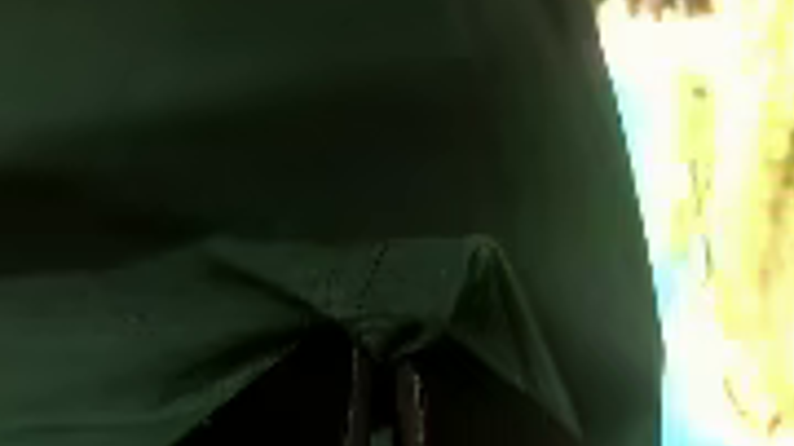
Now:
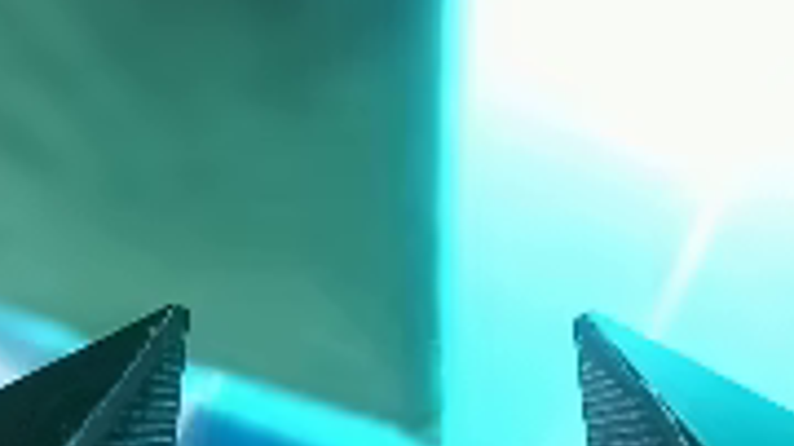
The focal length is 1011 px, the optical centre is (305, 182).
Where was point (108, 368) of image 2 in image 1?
on the gripper
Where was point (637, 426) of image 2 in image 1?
on the gripper
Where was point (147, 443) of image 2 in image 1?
on the gripper
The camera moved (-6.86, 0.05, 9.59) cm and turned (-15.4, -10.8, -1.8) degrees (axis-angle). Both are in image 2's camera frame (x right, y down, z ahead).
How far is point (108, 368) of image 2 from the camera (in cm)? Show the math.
In image 1: it moves with the camera, so can't triangulate
Depth by eye ≈ 13.6 cm
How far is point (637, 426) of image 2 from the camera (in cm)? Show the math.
In image 1: it moves with the camera, so can't triangulate
Depth by eye ≈ 14.3 cm
